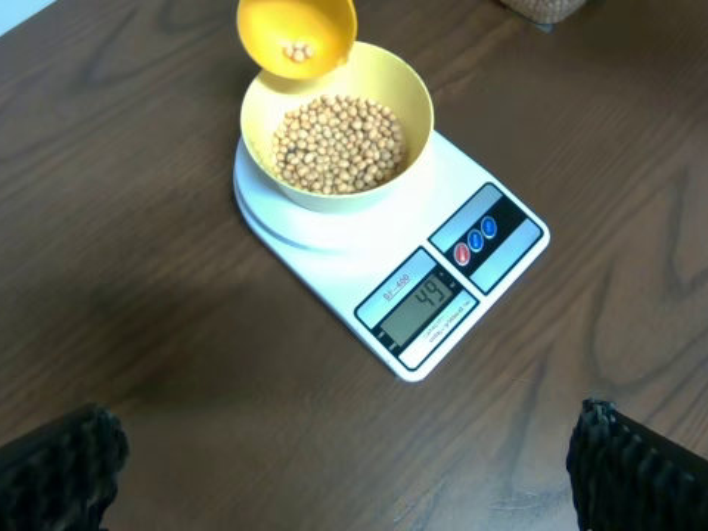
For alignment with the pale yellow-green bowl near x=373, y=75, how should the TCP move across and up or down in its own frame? 1.6 cm to the right, 4.5 cm up
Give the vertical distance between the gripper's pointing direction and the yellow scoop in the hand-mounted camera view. 7.7 cm up
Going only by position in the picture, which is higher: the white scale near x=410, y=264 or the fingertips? the white scale near x=410, y=264
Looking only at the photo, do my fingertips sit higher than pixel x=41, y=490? yes
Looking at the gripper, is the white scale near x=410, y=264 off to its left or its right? right
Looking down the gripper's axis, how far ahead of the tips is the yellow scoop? roughly 23.2 cm
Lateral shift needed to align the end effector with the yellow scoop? 4.0 cm to the left
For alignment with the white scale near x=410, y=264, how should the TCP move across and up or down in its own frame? 4.1 cm to the right, 6.9 cm down
